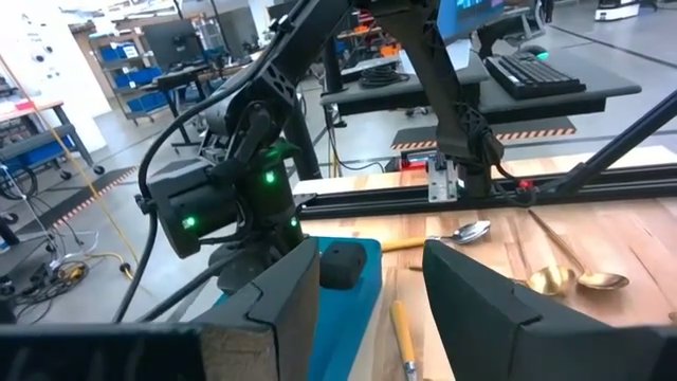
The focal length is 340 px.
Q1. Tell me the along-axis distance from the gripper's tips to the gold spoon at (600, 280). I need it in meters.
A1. 0.245 meters

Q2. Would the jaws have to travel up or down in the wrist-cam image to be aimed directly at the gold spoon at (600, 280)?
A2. down

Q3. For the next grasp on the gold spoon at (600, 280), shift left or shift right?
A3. right

